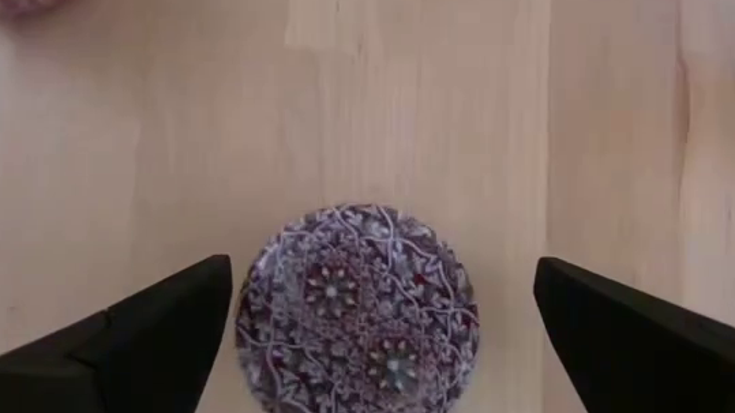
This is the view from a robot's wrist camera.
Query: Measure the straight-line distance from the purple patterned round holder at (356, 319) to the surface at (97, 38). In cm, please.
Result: 13.0 centimetres
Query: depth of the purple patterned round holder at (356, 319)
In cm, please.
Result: 10.8 centimetres
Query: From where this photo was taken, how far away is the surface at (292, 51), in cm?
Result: 15.2 centimetres
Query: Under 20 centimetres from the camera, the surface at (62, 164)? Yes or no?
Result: yes
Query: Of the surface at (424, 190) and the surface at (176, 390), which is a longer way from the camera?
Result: the surface at (424, 190)
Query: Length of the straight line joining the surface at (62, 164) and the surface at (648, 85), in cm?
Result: 20.6 centimetres
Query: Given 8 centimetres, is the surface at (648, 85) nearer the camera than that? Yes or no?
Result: no
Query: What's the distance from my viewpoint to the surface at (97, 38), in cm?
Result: 14.7 centimetres
